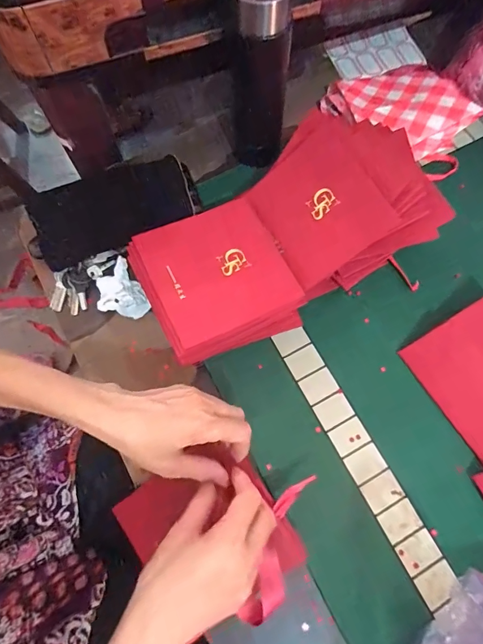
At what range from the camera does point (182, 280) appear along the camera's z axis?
406mm

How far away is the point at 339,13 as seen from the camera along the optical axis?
17.48 inches

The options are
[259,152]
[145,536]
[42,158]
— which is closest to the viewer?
[145,536]

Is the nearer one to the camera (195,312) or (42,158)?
(195,312)

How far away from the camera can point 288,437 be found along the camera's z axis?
0.430 meters

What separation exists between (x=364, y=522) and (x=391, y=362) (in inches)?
6.78

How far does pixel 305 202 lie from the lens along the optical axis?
0.427 metres

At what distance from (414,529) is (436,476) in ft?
0.193

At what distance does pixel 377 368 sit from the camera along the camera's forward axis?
464 millimetres

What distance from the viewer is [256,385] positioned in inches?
17.71

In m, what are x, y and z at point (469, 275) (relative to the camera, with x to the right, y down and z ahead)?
(0.281, -0.059, 0.486)

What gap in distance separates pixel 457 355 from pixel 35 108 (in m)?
1.214

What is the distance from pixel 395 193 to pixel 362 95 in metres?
0.214

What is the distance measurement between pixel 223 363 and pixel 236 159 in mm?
277

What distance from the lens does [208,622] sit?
0.297 m

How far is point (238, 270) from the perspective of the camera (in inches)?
16.49

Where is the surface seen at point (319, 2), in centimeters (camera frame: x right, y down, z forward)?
(8.6, -35.2, 41.7)

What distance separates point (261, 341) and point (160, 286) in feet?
0.432

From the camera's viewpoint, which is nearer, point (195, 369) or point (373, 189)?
point (373, 189)

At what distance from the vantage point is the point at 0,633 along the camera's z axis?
368mm

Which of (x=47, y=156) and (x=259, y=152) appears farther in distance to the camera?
(x=47, y=156)

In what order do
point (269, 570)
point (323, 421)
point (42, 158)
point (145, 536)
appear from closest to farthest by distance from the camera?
point (269, 570) < point (145, 536) < point (323, 421) < point (42, 158)

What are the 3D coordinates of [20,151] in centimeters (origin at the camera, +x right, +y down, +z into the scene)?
(-62.1, -47.8, 106.4)
